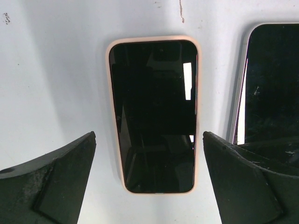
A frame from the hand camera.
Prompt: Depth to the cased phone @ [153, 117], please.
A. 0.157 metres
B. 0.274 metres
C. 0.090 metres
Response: A

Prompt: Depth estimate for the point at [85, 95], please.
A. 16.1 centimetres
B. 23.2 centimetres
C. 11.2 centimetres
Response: A

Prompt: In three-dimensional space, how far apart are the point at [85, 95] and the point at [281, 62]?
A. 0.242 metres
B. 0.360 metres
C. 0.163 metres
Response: C

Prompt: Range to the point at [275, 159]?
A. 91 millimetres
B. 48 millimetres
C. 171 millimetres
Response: C

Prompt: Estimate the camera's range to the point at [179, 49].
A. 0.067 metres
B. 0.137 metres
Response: B

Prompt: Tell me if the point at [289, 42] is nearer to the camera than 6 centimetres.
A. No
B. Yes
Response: A

